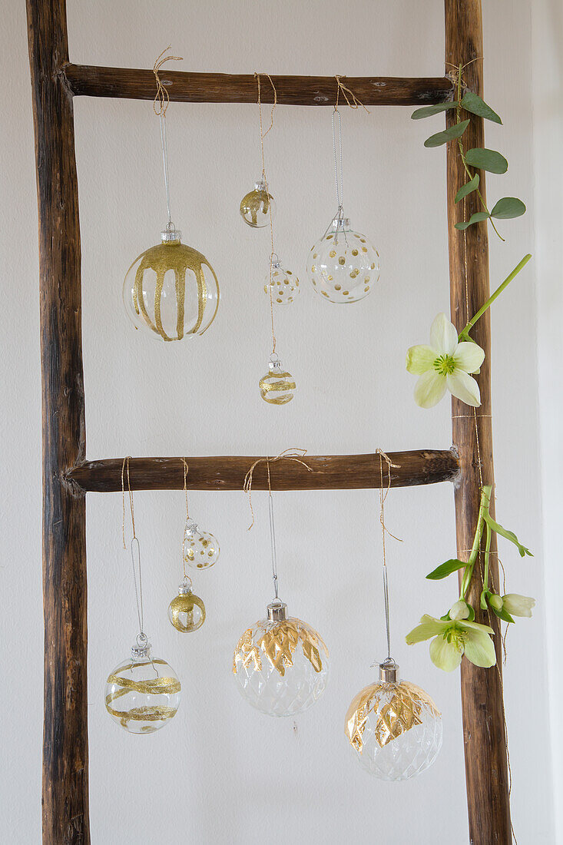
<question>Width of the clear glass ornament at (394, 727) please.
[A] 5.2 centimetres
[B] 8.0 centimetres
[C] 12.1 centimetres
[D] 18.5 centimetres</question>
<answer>B</answer>
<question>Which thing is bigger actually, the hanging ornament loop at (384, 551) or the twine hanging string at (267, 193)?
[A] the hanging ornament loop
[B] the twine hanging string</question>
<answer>B</answer>
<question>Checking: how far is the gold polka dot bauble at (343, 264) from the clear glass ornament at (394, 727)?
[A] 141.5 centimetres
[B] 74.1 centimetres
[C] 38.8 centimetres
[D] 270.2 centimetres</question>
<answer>C</answer>
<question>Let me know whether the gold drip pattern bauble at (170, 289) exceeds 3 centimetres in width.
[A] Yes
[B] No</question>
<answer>A</answer>
